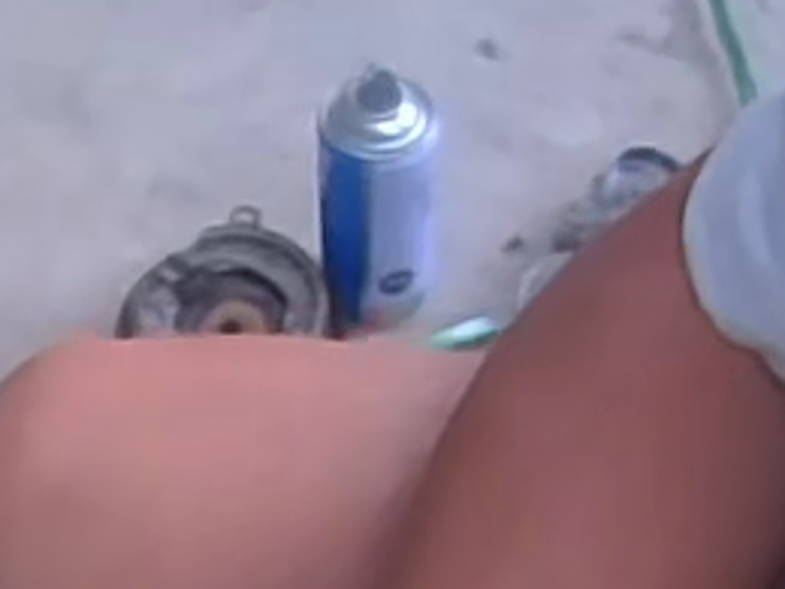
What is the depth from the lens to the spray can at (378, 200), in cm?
98.3
